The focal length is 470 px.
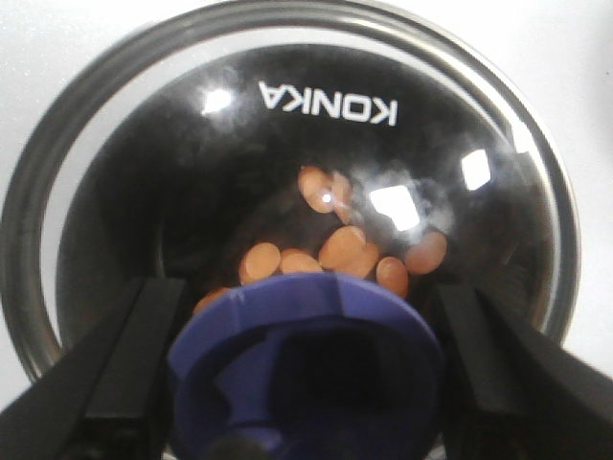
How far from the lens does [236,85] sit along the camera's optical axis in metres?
0.214

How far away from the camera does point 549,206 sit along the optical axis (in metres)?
0.208

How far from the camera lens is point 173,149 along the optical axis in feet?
0.712

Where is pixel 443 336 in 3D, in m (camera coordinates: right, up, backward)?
(0.029, -0.027, -0.099)

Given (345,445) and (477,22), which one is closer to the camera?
(345,445)

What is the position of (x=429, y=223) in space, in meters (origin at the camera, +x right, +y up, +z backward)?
(0.060, -0.007, -0.229)

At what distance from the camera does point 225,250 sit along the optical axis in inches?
9.59

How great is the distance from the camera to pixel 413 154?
222 mm

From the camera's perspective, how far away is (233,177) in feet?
0.748

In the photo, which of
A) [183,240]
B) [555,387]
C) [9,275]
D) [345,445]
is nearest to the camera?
[555,387]

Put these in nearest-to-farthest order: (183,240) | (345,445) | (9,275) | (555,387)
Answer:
(555,387)
(345,445)
(9,275)
(183,240)

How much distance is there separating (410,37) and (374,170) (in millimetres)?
61

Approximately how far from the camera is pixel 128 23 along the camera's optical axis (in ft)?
0.776

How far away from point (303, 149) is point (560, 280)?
0.132 meters

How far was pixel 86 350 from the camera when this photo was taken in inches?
3.22

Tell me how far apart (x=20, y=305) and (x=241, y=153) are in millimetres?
113

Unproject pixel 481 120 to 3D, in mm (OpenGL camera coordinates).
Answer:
(77, 39, -208)

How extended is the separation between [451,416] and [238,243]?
0.168m

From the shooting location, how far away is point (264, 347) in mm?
91

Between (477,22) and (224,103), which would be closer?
(224,103)

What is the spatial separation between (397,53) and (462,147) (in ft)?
0.169

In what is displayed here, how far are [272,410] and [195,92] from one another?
157 millimetres

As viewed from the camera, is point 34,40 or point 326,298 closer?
point 326,298
